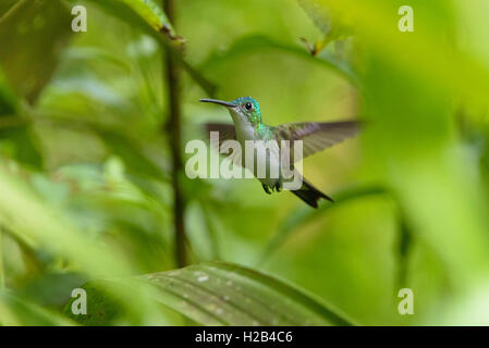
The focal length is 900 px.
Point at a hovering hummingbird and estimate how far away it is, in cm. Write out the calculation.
Position in the image: (278, 134)
Edge pixels: (200, 100), (340, 141)
Size in the image = √((340 − 200)² + (141 − 100)²) = 146 px
Physical size ≈ 8.8 cm
Depth = focal length × physical size ÷ size in the image = 900 × 8.8 ÷ 146 = 54.2 cm
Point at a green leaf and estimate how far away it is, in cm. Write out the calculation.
Position in the image: (227, 297)
Edge pixels: (85, 286), (349, 321)
Size in the image = √((349 − 85)² + (321 − 286)²) = 266 px
Physical size ≈ 13.3 cm
Depth = focal length × physical size ÷ size in the image = 900 × 13.3 ÷ 266 = 45.0 cm
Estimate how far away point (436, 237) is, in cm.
31.1
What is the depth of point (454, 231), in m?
0.312
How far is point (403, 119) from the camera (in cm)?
30.9
